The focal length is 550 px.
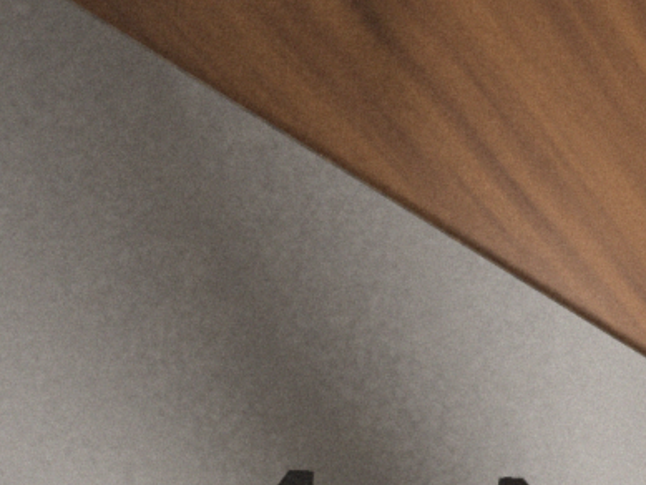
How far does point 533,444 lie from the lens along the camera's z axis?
180mm

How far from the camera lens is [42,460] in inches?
7.91

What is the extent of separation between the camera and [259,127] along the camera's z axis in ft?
0.437

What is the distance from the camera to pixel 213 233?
149 millimetres

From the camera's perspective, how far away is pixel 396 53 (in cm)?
12.4

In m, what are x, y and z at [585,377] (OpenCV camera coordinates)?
(0.083, 0.043, 0.164)

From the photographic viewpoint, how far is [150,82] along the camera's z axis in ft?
0.429

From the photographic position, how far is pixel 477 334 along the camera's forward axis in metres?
0.159

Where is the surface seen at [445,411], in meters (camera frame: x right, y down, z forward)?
(0.041, 0.056, 0.175)

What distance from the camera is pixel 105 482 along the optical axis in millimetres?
205

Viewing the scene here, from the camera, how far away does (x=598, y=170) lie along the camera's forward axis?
0.434 feet
